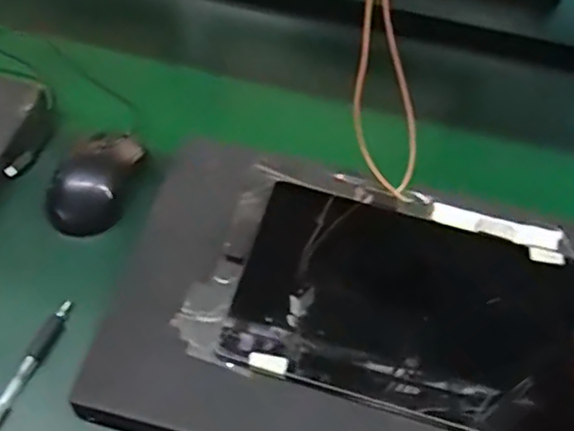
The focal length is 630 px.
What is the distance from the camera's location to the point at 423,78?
792 mm

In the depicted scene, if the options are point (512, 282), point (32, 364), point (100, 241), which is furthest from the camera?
point (512, 282)

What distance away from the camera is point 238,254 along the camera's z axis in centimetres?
48.2

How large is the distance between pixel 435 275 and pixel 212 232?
454mm

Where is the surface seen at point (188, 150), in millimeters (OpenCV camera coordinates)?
(-86, -56, 550)

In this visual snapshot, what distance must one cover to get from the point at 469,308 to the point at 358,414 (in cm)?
44.4

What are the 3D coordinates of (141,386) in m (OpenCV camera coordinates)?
(-0.098, 0.115, 0.413)

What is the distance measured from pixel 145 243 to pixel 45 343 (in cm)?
10.5

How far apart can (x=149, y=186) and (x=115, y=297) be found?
11.0 cm

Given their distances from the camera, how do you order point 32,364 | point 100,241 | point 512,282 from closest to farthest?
point 32,364
point 100,241
point 512,282

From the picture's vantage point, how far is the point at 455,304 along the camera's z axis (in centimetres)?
83.2

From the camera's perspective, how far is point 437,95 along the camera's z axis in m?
0.81

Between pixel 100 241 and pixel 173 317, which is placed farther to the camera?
pixel 100 241

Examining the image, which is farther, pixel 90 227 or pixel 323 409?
pixel 90 227

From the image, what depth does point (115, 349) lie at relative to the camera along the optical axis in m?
0.43

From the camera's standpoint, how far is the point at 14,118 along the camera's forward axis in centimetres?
54.3

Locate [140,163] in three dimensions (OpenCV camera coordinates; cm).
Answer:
(-12.7, -4.5, 54.0)

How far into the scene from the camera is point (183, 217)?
0.50m

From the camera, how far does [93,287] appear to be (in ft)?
1.57

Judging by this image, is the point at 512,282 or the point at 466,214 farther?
the point at 512,282

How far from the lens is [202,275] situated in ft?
1.54

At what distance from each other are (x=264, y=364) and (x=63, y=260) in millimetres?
197

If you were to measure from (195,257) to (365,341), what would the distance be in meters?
0.45
